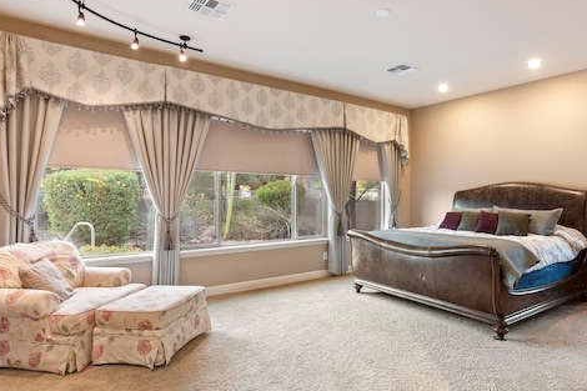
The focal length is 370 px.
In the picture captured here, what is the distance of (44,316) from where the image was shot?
2.71 metres

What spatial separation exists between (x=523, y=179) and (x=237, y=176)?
3.97m

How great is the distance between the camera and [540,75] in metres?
4.58

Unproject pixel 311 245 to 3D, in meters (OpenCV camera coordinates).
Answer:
(0.29, 0.75, 5.54)

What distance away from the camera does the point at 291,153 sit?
532 centimetres

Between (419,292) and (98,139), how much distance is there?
3.73 meters

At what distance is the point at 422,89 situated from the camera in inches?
212

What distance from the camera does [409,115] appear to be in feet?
21.6

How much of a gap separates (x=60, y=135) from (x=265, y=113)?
222 cm

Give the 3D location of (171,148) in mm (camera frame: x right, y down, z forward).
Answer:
(-1327, -525, 4252)

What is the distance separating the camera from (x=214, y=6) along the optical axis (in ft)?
10.6

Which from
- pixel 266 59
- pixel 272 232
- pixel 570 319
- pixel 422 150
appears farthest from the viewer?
pixel 422 150

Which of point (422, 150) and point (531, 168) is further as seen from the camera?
point (422, 150)

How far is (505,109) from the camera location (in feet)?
16.9

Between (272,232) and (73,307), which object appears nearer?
(73,307)

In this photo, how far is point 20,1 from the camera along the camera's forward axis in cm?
333

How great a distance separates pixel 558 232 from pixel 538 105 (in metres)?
1.86

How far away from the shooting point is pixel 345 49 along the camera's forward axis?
4014 millimetres

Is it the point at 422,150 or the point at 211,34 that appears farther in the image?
the point at 422,150

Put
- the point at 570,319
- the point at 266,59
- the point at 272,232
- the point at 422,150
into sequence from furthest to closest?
the point at 422,150 → the point at 272,232 → the point at 266,59 → the point at 570,319

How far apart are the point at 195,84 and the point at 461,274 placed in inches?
139

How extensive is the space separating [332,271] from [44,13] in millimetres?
4466

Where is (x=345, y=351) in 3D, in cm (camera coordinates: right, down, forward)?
(43, 126, 295)
